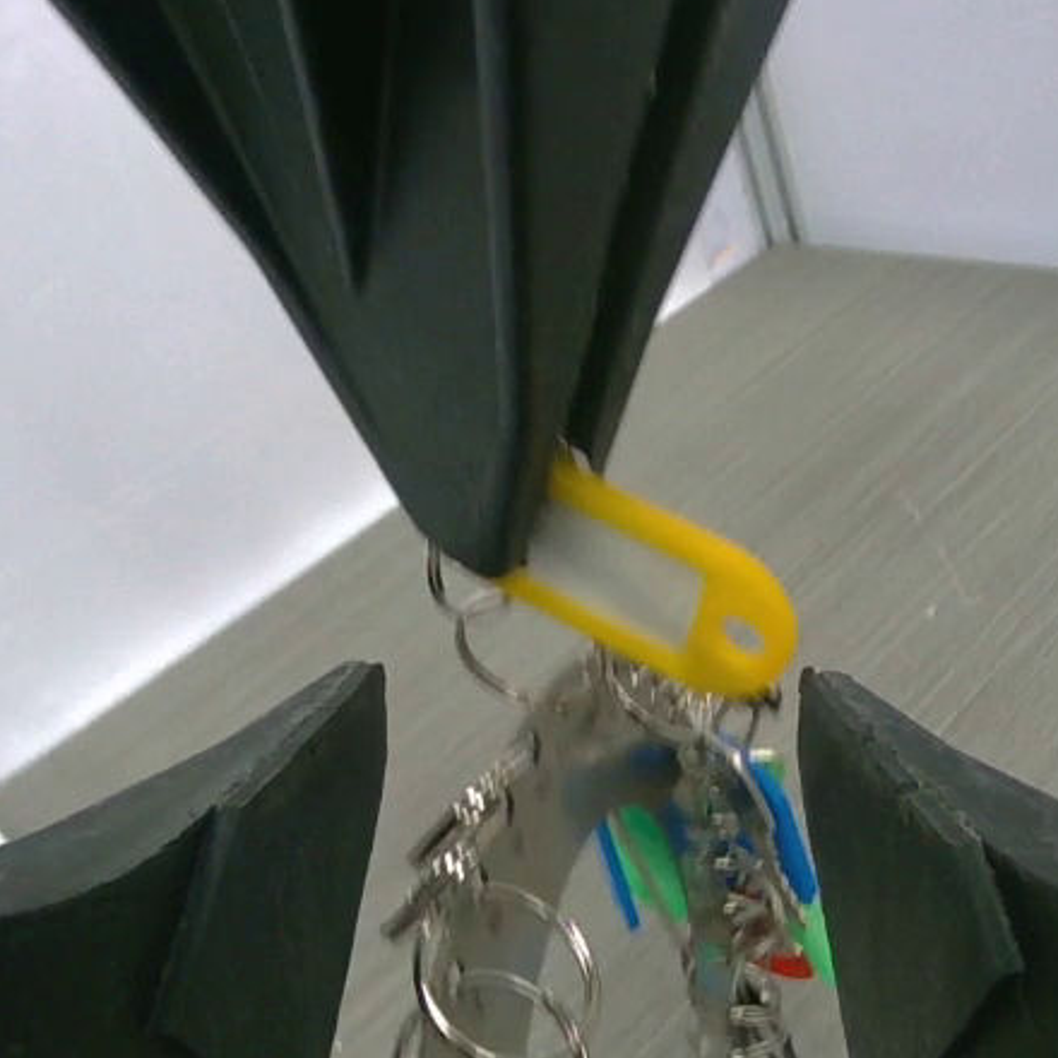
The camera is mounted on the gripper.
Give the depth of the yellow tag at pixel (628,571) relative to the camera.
114 mm
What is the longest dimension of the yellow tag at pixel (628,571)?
31 mm
